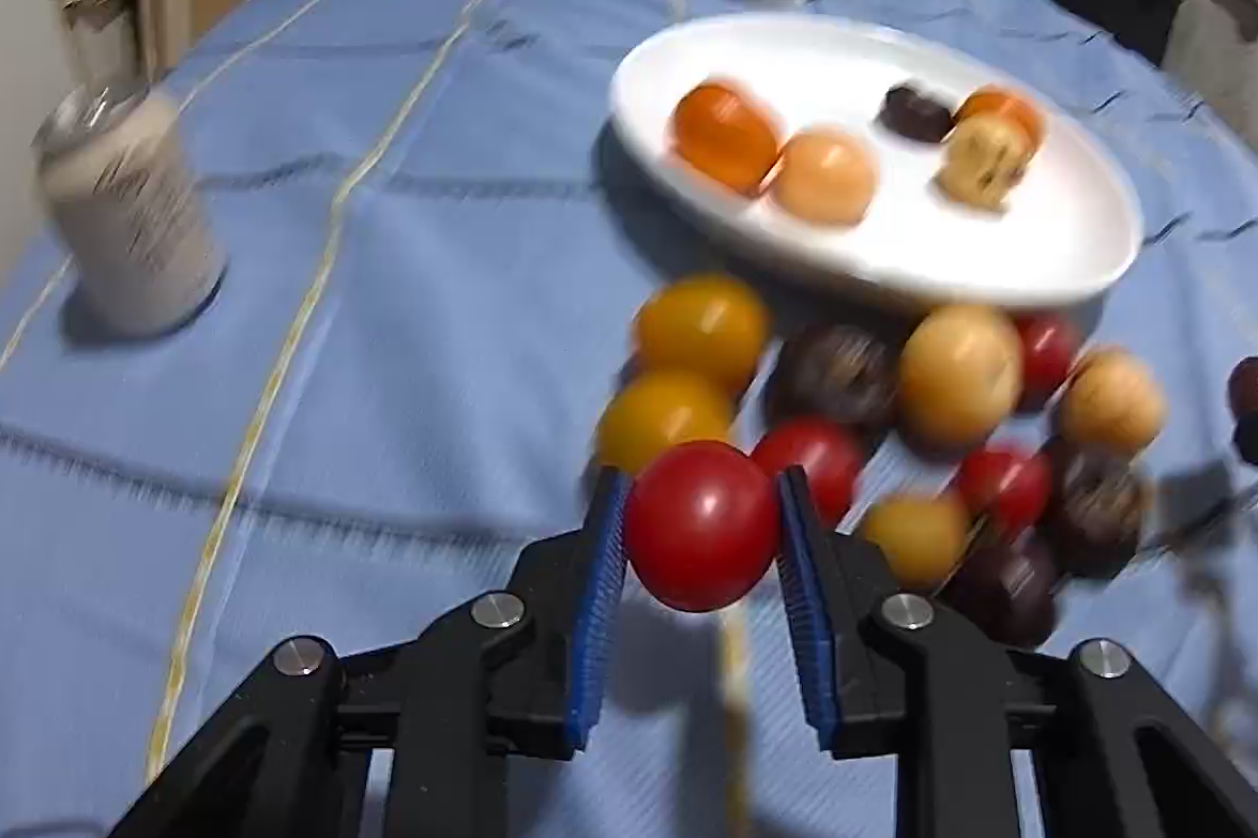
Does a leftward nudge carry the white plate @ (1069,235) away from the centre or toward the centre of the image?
toward the centre
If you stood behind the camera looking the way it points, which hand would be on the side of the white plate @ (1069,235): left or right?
right
